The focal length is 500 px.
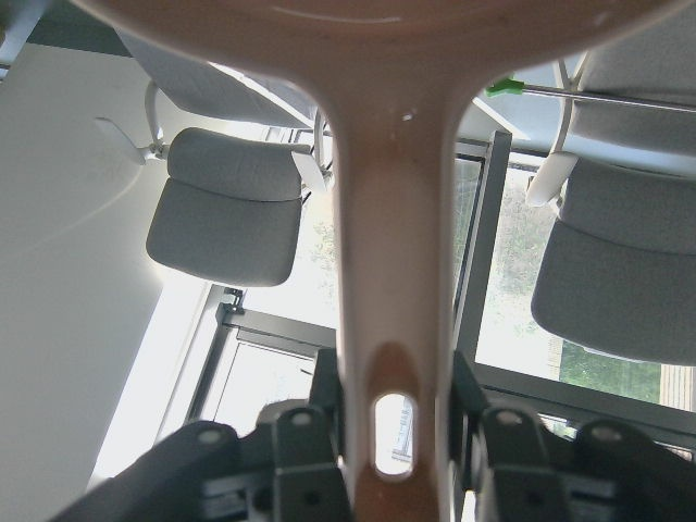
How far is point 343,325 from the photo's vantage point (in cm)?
13.3

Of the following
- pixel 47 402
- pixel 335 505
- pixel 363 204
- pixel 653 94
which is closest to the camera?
pixel 335 505

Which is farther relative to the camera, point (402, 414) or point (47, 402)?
point (47, 402)

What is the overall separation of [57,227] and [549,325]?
148.1 centimetres

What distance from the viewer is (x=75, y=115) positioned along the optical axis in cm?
167.6

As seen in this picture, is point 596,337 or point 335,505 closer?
point 335,505

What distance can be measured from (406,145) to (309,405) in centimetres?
6.6

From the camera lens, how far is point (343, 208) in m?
0.129

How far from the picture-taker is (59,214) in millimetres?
1604

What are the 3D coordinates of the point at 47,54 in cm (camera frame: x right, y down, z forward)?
(-105.8, -71.0, 173.3)

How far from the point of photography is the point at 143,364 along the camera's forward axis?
1.556 m

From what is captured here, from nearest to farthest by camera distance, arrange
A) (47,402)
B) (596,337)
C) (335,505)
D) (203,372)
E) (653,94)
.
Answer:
(335,505), (653,94), (596,337), (47,402), (203,372)

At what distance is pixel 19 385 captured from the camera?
148.0 cm

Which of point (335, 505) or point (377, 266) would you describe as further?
point (377, 266)

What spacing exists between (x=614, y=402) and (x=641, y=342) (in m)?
0.658

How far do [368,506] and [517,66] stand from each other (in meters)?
0.122

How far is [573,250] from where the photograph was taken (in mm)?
1165

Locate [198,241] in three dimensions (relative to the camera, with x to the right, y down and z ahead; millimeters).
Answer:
(-453, -52, 1477)

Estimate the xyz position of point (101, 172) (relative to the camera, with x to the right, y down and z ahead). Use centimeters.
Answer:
(-81.6, -28.4, 163.3)

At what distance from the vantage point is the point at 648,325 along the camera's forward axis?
1.146m

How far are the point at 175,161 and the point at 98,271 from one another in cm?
43.0

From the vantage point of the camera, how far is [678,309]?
3.745 ft

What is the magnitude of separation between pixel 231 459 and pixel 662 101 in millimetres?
1203
